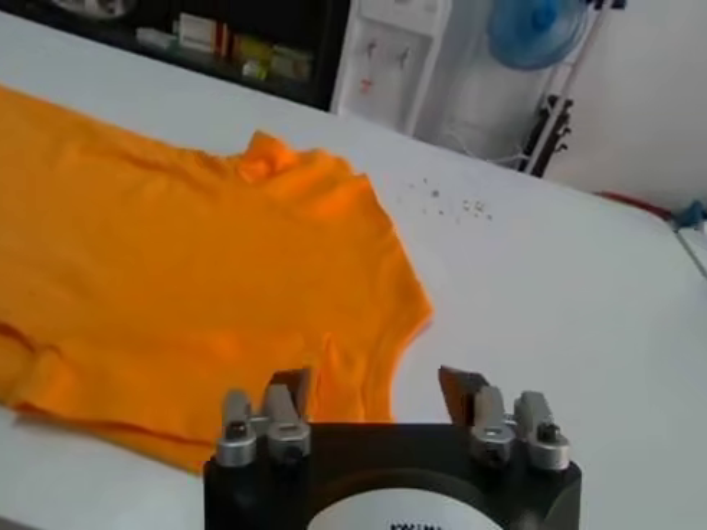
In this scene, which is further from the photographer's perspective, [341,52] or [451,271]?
[341,52]

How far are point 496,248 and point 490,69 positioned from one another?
1.54 meters

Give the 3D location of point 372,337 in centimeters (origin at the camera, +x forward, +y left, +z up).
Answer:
(35.4, -1.4, -5.4)

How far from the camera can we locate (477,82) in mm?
1842

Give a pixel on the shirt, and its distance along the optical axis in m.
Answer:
(131, 272), 0.349 m

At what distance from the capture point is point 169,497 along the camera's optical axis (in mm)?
237

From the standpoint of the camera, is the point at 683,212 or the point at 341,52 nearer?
the point at 341,52

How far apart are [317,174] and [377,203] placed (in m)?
0.08

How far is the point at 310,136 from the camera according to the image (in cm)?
61.4

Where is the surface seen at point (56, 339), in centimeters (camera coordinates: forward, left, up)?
(28.7, 18.2, -4.5)

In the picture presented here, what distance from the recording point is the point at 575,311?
1.454 feet

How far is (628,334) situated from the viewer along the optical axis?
17.09 inches

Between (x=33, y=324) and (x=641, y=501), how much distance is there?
399 mm

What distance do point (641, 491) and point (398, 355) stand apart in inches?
7.06

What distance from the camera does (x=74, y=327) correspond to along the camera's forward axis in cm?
29.8

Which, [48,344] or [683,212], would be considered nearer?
[48,344]

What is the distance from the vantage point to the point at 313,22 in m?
1.79

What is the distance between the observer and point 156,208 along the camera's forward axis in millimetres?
418
